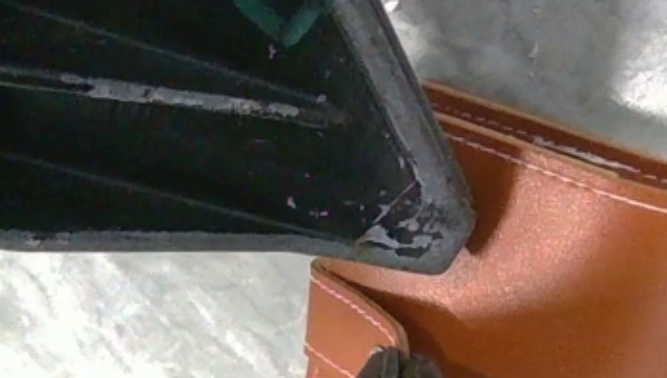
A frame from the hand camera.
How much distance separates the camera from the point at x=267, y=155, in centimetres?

roughly 12.0 centimetres

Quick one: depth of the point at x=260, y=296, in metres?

roughly 0.216 metres

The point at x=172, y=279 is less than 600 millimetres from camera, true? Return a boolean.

true

